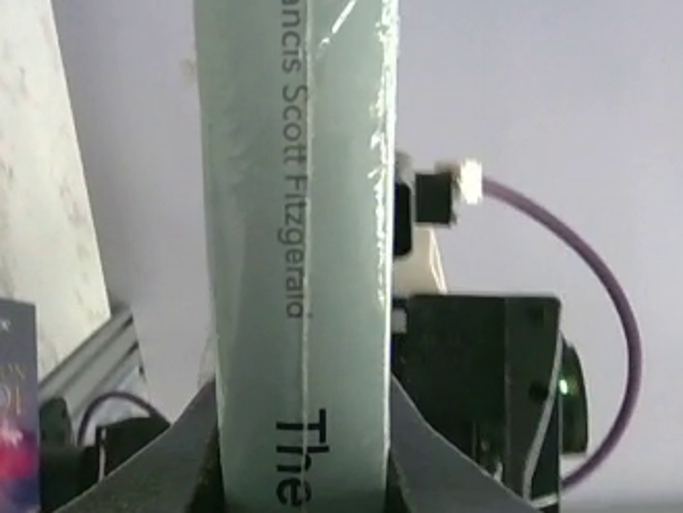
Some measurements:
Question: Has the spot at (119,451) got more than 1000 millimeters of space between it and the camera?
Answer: no

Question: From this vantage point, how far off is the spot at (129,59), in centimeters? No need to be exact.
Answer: 81 centimeters

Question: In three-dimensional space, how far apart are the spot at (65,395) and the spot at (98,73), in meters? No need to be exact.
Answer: 0.33 meters

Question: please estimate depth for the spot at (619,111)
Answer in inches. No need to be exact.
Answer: 31 inches

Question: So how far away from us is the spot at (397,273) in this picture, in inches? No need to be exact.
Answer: 13 inches

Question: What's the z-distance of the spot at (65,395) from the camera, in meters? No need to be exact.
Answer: 0.71 meters

